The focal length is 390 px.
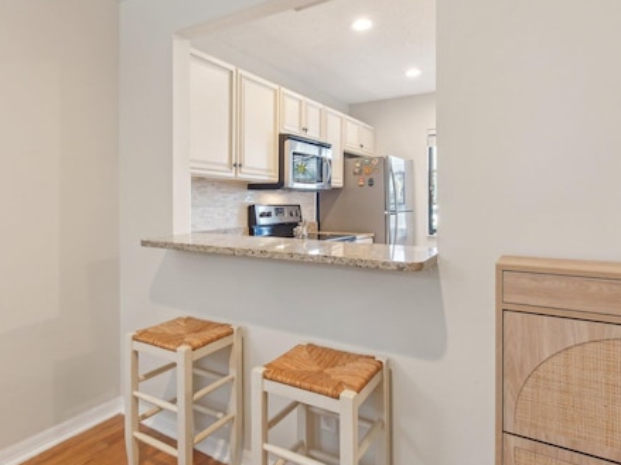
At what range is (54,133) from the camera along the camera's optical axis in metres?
1.86

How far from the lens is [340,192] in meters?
4.31

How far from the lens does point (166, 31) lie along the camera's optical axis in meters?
2.00

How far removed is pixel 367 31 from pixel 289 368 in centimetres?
248

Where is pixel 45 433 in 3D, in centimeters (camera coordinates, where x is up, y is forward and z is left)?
(-102, 190, 135)

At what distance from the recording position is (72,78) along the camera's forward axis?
6.33 feet

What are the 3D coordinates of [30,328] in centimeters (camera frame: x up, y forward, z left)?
(-48, 181, 139)

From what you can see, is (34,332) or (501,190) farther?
(34,332)

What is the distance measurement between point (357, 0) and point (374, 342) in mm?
2040

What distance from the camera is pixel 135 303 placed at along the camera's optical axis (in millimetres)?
2228

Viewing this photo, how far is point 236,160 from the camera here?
8.56 ft

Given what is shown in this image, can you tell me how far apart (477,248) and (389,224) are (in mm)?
2706

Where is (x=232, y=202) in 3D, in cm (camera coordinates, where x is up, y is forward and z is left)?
(25, 319, 66)

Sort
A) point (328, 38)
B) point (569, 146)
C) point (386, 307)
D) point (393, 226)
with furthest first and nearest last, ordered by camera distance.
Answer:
point (393, 226) → point (328, 38) → point (386, 307) → point (569, 146)

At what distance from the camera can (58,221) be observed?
6.28ft

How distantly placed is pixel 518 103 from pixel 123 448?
7.64ft

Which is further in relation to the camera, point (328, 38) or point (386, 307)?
point (328, 38)

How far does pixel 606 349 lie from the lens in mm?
1097

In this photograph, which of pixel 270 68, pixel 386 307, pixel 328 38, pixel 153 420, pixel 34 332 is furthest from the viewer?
pixel 270 68

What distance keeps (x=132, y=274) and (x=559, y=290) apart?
204 cm

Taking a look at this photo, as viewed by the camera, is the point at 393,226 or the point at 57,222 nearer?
the point at 57,222

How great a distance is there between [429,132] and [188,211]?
3.32 m

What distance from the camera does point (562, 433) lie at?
1.16 metres
